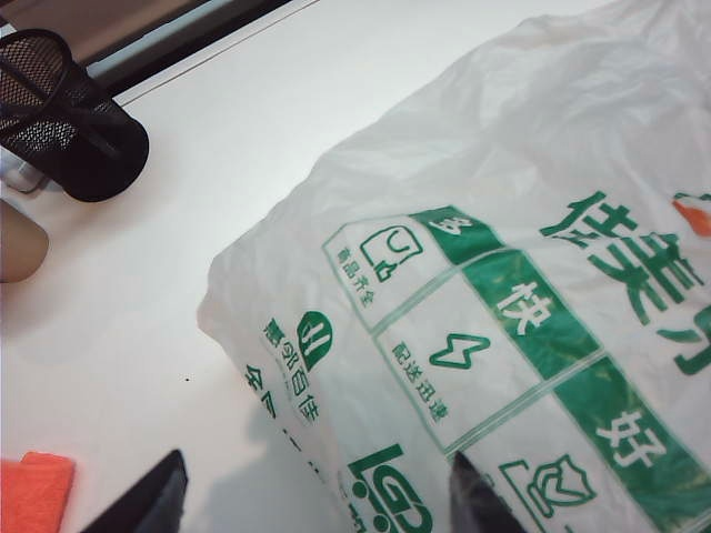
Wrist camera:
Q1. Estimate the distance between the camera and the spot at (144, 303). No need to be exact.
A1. 38 cm

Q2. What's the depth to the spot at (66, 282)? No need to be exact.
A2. 40 cm

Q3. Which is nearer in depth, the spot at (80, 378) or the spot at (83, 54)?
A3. the spot at (80, 378)

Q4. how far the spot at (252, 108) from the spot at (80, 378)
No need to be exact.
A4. 25 cm

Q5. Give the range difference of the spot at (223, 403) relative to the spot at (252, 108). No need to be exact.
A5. -8 cm

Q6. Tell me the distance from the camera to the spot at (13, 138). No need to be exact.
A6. 34 cm

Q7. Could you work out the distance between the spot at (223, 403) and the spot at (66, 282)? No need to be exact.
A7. 17 cm

